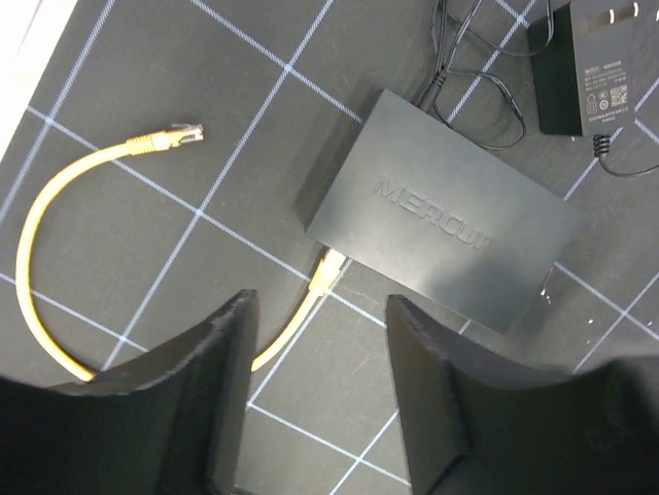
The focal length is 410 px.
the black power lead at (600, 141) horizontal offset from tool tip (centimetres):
right 16.5
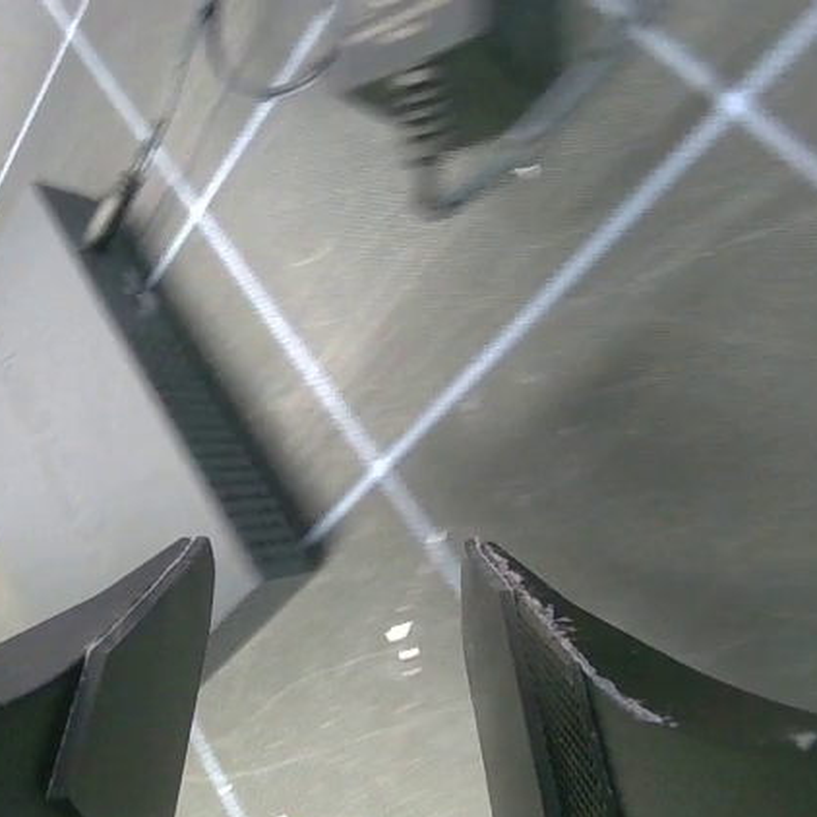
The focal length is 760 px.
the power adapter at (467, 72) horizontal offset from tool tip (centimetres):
right 2.4
